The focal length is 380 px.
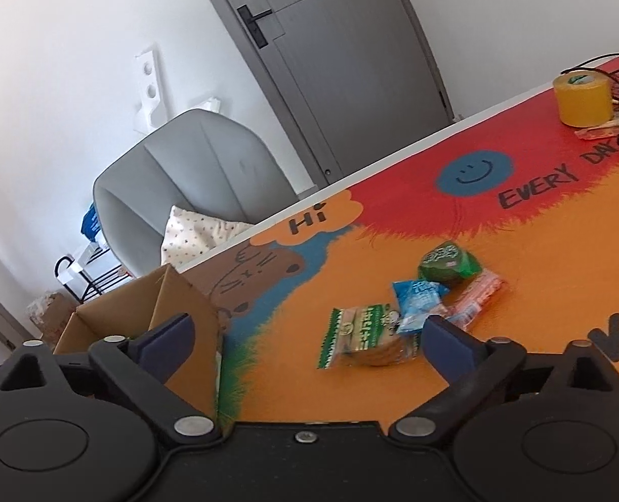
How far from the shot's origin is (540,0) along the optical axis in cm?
68.2

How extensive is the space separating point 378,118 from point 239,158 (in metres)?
1.145

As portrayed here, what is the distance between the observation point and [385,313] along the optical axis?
27.6cm

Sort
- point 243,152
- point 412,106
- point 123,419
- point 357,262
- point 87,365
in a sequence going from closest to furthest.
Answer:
1. point 123,419
2. point 87,365
3. point 357,262
4. point 243,152
5. point 412,106

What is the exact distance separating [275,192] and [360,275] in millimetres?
605

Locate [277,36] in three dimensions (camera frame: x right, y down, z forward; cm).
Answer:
(-14.6, -98.5, 153.6)

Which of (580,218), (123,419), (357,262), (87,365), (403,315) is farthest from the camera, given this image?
(357,262)

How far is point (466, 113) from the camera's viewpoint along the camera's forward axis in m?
1.649

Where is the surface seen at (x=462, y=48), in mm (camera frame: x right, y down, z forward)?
(632, -818, 1293)

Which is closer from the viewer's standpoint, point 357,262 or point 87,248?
point 357,262

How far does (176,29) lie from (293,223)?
1.501 meters

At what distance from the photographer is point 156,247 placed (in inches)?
32.55

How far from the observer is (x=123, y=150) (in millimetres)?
1739

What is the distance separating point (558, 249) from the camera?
0.842 feet

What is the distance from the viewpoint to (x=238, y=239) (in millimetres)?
531

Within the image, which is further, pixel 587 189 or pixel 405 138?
pixel 405 138

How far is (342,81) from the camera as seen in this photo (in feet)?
5.546

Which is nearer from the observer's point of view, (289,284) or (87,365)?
(87,365)

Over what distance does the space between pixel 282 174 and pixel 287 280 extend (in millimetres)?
566

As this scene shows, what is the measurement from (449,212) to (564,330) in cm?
17.9

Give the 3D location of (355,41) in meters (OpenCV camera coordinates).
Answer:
(0.219, -0.986, 1.586)

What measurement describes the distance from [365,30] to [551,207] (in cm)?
161.5

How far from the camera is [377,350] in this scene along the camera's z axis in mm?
256
